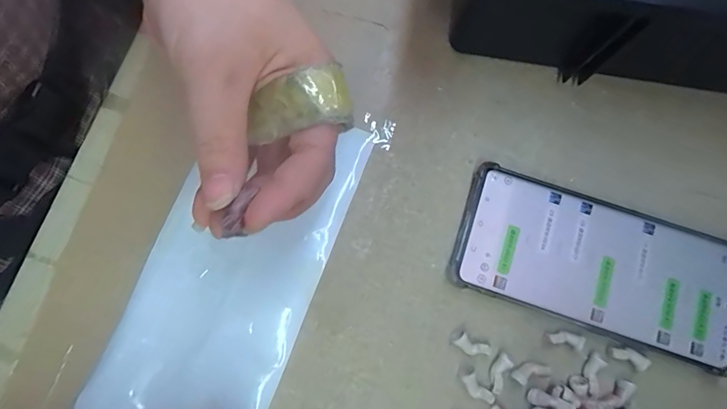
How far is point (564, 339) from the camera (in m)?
0.241
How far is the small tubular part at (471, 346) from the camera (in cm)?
24.0
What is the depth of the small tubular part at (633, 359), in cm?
24.1
